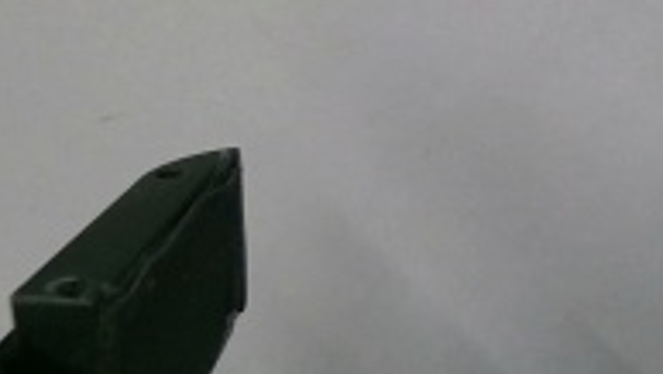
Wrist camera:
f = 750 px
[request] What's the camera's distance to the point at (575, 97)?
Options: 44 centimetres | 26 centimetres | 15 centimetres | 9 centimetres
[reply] 15 centimetres
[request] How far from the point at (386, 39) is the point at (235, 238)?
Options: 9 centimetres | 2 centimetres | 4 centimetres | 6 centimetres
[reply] 9 centimetres
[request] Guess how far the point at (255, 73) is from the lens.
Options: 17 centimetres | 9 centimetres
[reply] 17 centimetres
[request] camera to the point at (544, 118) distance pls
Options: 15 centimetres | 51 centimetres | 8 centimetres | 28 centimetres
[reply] 15 centimetres
